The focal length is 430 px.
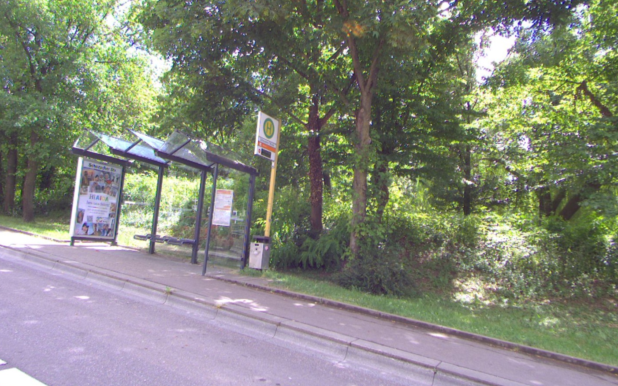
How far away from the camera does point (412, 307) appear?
7895 millimetres

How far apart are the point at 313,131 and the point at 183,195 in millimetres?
8540

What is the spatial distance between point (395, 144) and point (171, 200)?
10.8 metres

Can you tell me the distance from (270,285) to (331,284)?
7.43ft

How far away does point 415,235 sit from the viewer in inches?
537

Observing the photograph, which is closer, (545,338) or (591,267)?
(545,338)

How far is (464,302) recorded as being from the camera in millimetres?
10019

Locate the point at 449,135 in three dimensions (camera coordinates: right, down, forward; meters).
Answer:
(3.59, -1.42, 11.45)

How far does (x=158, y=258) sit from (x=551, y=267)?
1002 centimetres

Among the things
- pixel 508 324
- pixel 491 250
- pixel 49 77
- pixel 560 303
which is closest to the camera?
pixel 508 324

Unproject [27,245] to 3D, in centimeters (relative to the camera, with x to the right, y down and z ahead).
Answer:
(-655, 116, 974)

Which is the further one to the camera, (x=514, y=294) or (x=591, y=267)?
(x=591, y=267)

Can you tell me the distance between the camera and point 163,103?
32605mm

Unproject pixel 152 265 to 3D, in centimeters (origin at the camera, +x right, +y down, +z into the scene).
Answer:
(-343, 152, 928)

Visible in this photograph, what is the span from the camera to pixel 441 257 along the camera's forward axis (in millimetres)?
12533

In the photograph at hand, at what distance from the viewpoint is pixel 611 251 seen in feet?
39.7

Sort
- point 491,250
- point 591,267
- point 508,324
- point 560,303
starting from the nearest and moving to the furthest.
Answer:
point 508,324 < point 560,303 < point 591,267 < point 491,250

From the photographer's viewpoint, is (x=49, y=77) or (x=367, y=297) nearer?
(x=367, y=297)

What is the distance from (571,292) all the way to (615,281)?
4.51 ft

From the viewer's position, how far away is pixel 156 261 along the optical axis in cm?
997

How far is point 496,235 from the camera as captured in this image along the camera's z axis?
42.9ft

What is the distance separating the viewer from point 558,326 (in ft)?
26.9

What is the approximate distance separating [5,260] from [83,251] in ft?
5.78
